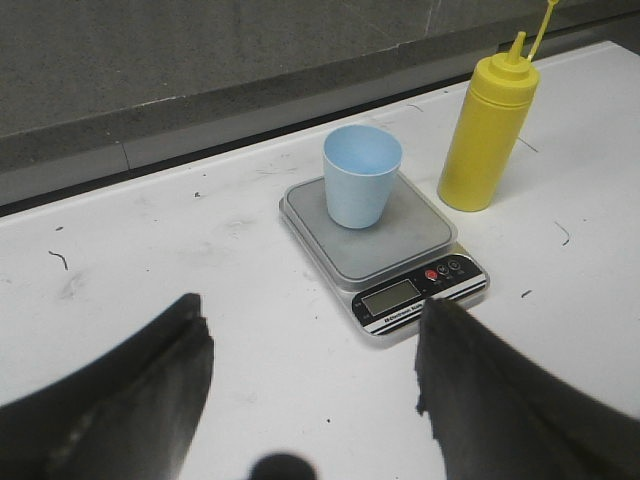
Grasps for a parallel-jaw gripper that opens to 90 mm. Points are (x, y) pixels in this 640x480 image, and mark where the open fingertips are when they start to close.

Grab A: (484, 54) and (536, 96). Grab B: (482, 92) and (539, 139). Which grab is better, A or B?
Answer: A

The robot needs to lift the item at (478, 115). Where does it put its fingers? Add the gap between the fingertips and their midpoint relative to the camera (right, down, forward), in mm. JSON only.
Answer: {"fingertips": [[464, 64], [550, 84]], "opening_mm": 80, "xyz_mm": [176, -135, 466]}

